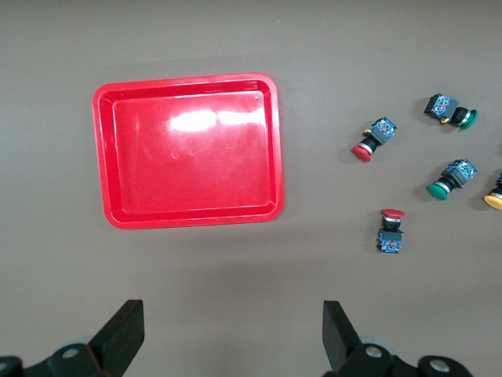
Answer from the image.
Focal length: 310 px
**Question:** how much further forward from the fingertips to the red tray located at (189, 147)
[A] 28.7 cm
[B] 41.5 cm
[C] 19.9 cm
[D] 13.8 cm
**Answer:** [B]

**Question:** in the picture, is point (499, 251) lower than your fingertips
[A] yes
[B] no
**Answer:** [B]

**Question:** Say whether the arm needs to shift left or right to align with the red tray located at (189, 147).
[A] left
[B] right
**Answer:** [A]

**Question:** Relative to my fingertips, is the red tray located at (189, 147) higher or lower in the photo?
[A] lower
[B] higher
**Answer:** [B]

